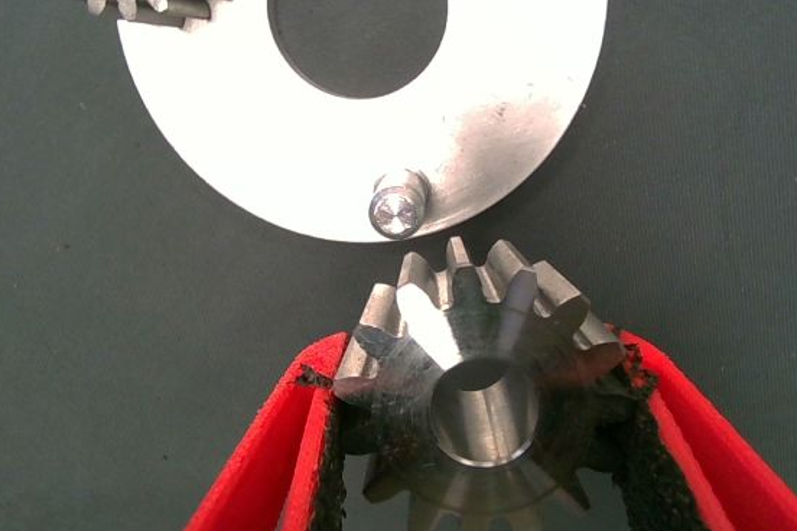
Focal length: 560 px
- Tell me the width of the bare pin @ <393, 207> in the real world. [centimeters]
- 1.4 centimeters
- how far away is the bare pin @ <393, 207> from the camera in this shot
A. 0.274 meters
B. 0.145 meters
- B
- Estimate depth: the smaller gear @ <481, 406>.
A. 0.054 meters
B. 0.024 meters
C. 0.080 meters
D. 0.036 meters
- C
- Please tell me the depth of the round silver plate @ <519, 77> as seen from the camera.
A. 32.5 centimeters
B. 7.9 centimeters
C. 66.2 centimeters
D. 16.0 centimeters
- D
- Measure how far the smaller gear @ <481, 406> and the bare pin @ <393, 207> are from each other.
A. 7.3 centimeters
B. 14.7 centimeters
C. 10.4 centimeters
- A
